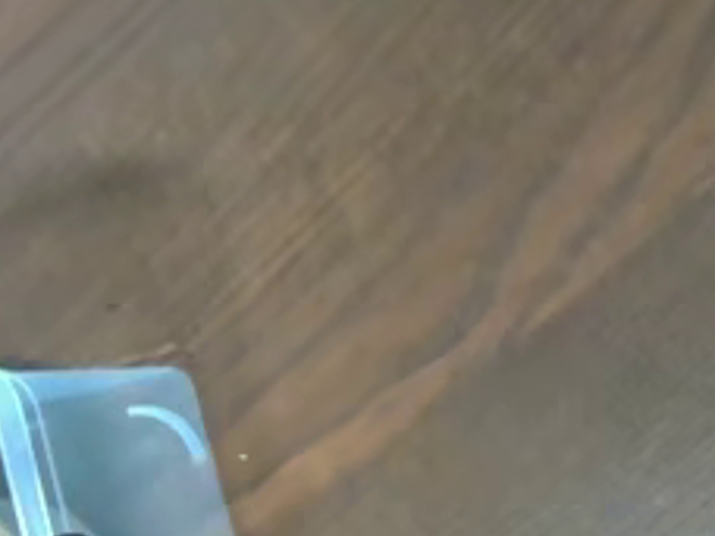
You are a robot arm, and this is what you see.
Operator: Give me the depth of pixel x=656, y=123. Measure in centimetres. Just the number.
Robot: 32.1
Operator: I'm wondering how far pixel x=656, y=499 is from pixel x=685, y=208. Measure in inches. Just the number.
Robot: 3.8
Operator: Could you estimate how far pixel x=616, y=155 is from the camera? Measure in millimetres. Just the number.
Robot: 328
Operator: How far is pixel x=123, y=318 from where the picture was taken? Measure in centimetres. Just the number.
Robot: 43.0
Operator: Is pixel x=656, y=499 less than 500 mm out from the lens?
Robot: Yes.
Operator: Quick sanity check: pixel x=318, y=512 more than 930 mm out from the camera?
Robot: No.
